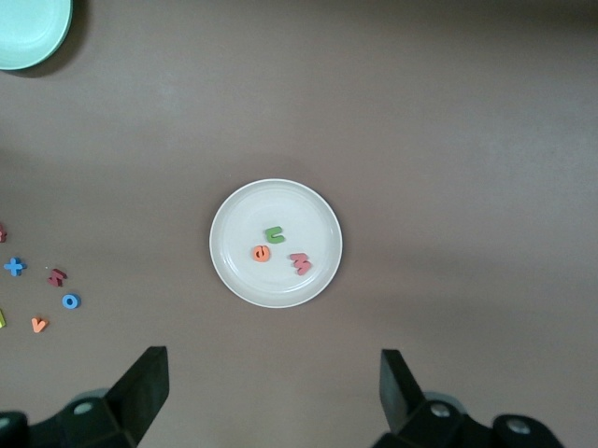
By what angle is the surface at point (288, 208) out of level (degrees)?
5 degrees
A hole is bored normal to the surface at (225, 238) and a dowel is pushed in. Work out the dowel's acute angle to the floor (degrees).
65 degrees
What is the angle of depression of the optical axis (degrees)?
81 degrees
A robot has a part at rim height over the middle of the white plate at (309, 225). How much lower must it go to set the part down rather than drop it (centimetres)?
1.4 cm
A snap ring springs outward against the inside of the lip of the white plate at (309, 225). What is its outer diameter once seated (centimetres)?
18.3 cm
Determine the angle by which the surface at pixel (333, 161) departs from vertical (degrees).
90 degrees
